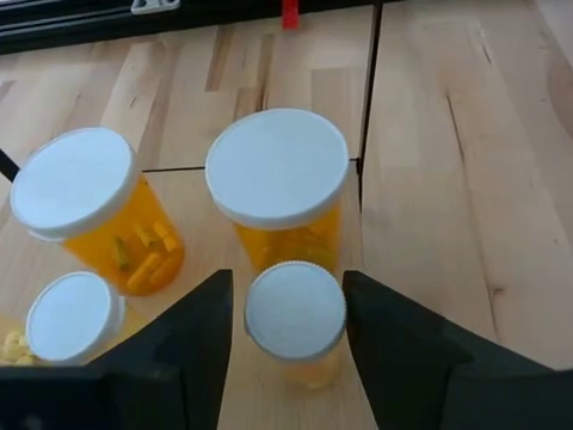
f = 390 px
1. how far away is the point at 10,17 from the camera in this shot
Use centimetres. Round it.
Around 41 centimetres.
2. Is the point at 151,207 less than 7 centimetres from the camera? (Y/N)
N
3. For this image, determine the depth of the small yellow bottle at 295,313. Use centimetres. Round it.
It's roughly 10 centimetres from the lens.
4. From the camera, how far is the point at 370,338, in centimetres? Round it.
The camera is 9 centimetres from the point at 370,338.
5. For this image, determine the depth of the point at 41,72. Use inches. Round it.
Its depth is about 14 inches.
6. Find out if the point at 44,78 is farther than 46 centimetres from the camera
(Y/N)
N
